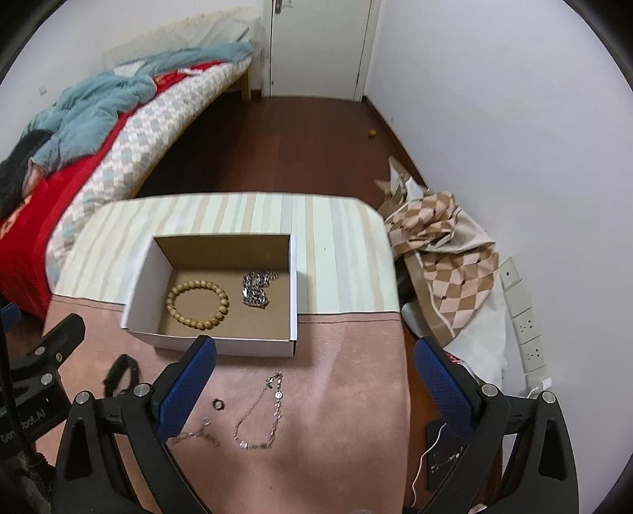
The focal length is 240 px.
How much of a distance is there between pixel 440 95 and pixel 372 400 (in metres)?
1.216

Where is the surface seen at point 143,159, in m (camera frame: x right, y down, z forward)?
(-0.457, -0.292, 0.481)

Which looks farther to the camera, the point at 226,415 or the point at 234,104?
the point at 234,104

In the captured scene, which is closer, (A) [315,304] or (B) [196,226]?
(A) [315,304]

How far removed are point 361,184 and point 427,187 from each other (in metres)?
0.339

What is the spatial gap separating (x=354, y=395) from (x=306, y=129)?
1597 mm

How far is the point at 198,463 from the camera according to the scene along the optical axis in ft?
0.580

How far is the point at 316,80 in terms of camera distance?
1701mm

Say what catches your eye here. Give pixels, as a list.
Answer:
- thin necklace [261,411]

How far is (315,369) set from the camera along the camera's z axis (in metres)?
0.254

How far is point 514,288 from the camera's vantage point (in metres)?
0.553

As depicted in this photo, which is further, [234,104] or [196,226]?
[234,104]

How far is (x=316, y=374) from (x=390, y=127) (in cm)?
168.9

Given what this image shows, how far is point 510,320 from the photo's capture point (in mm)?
552

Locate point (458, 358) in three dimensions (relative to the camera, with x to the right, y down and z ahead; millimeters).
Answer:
(371, 234, 525)

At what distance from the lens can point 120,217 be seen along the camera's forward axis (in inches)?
13.61

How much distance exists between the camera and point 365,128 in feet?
5.016

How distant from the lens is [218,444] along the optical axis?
19.5 cm
